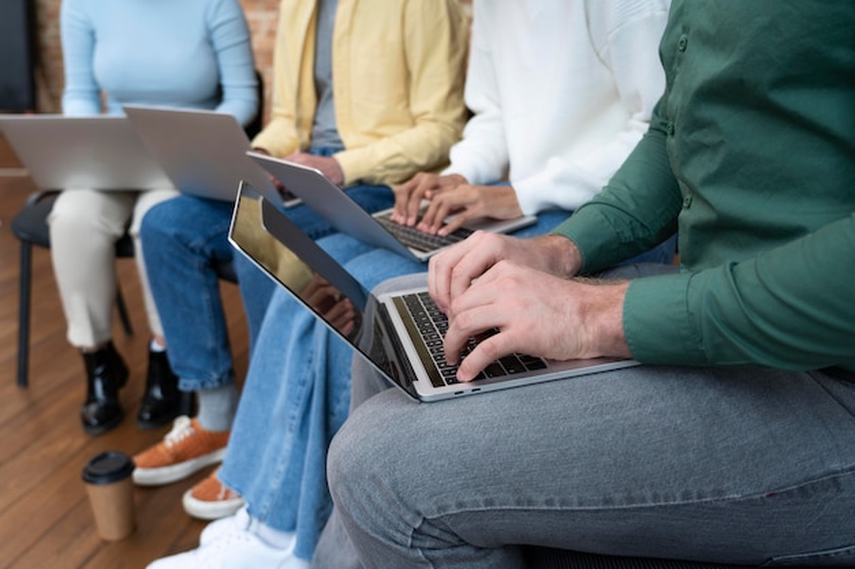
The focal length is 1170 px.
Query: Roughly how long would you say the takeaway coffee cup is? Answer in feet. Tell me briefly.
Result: 0.4 feet.
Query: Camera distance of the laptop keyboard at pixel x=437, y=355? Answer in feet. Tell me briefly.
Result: Approximately 3.9 feet.
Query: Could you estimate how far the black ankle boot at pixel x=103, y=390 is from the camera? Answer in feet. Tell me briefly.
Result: The camera is 6.6 feet from the black ankle boot at pixel x=103, y=390.
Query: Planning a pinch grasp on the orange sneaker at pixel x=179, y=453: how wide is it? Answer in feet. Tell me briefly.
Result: About 0.3 feet.
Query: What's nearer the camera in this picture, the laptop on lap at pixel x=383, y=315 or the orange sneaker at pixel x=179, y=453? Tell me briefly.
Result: Should be the laptop on lap.
